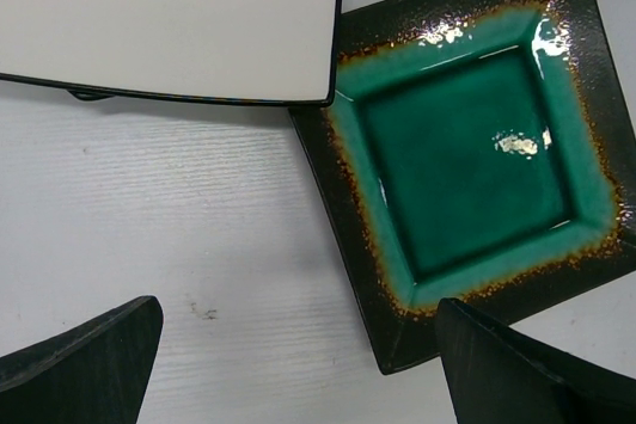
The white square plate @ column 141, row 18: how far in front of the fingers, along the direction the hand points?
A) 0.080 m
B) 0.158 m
B)
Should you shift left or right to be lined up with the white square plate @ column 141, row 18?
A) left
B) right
A)
